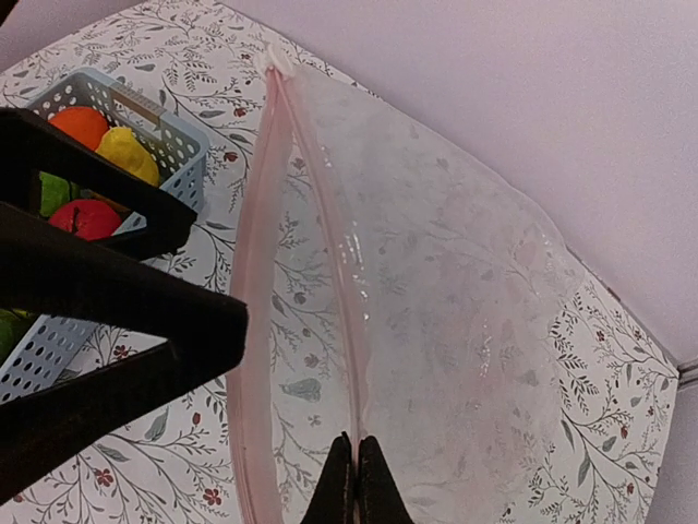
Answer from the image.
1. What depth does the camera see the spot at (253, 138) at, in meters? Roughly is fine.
Somewhere near 0.39 meters.
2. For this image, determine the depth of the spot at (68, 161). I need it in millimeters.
Its depth is about 91 millimeters.
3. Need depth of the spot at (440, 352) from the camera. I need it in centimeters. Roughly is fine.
Maybe 32 centimeters.
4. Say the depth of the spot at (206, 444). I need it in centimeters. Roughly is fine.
Its depth is about 24 centimeters.
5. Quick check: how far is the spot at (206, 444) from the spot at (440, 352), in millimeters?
About 213 millimeters.
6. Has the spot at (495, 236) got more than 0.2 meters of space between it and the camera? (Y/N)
Y.
